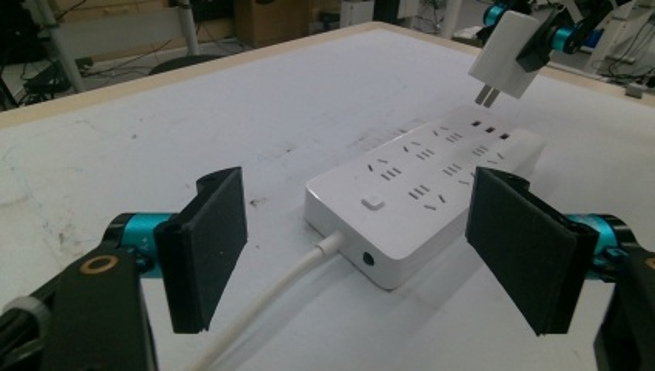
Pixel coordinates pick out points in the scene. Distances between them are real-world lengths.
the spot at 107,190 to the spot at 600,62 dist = 3.20 m
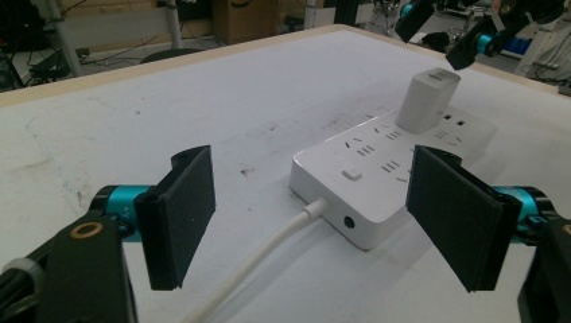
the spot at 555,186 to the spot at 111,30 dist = 1.84 m
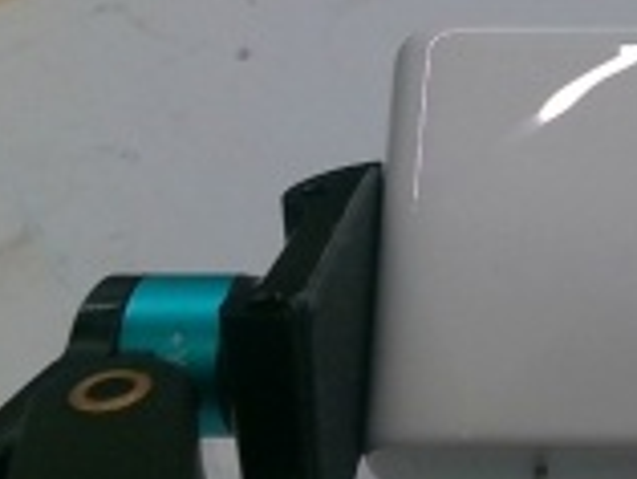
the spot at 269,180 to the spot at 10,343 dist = 0.09 m
